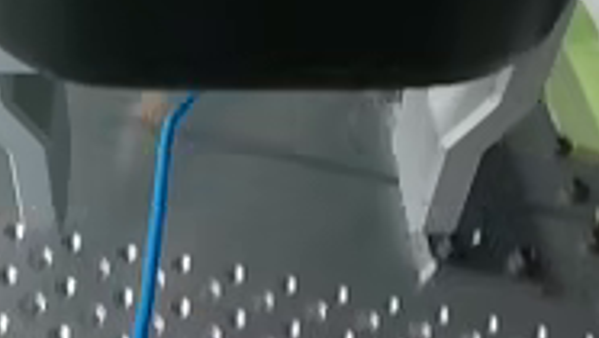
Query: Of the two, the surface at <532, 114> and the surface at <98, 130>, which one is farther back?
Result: The surface at <532, 114>
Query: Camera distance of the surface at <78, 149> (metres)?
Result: About 0.365 m
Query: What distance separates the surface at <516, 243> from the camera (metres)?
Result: About 0.416 m
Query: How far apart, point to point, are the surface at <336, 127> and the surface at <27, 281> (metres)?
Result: About 0.167 m
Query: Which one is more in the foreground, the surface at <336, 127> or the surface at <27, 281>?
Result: The surface at <27, 281>
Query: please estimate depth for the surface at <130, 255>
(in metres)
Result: About 0.342 m
